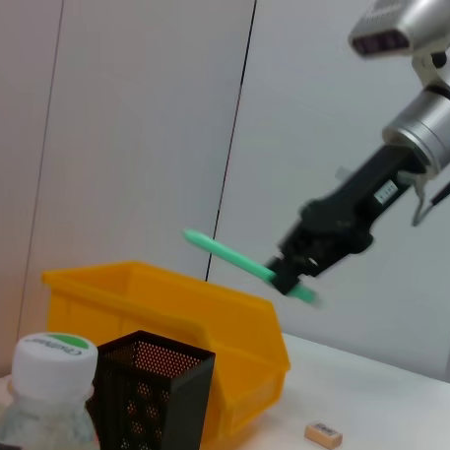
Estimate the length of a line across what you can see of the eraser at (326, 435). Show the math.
Actual size ≈ 3.7 cm
Edges: (306, 426), (341, 443)
Apparent size = √((341 − 306)² + (443 − 426)²) = 39 px
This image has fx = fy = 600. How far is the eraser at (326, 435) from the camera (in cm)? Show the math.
Depth = focal length × actual size ÷ apparent size = 600 × 3.7 ÷ 39 = 56.9 cm
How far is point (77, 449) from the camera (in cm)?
23.9
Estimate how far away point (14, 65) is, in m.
0.542
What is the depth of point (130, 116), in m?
0.715
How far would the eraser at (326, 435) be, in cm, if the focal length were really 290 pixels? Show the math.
Depth = focal length × actual size ÷ apparent size = 290 × 3.7 ÷ 39 = 27.5 cm
